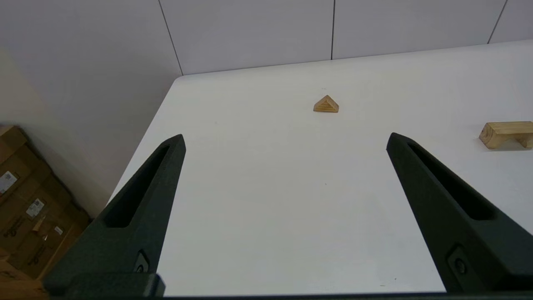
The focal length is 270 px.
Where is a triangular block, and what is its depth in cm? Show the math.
Pixel: (326, 105)
Edge pixels: (316, 103), (336, 104)
Size in the image = √((336 − 316)² + (104 − 103)²) = 20 px
Physical size ≈ 3.9 cm
Depth = focal length × physical size / size in the image = 270 × 3.9 / 20 = 52.6 cm
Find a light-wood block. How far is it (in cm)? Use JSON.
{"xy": [498, 131], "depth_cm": 38.7}
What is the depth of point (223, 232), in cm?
33.8
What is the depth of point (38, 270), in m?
0.963
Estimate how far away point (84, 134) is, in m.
0.860
